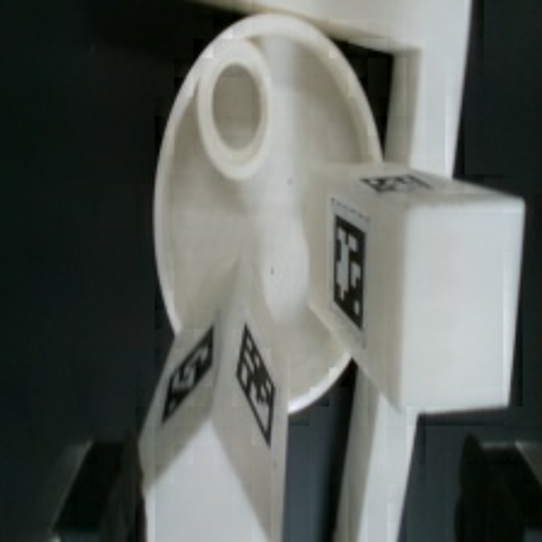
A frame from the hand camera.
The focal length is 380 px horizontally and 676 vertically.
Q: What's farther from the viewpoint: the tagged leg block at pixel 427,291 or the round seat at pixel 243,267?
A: The round seat
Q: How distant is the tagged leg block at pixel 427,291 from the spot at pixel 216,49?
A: 9.4 cm
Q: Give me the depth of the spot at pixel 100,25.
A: 17.3 cm
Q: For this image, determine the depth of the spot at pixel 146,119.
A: 18.0 cm
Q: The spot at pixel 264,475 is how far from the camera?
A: 11.7 cm
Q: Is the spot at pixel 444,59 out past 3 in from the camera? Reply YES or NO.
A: YES
